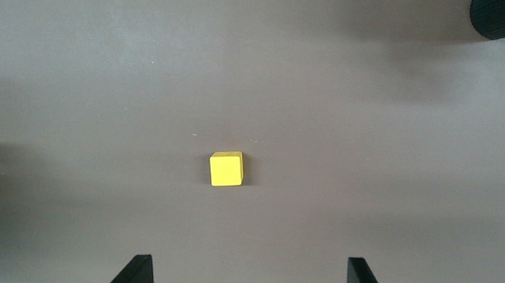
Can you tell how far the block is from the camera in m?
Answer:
The photo places the block at a depth of 0.539 metres.
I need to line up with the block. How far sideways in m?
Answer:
For the fingers to line up with the block, the hand should shift 0.065 metres left.
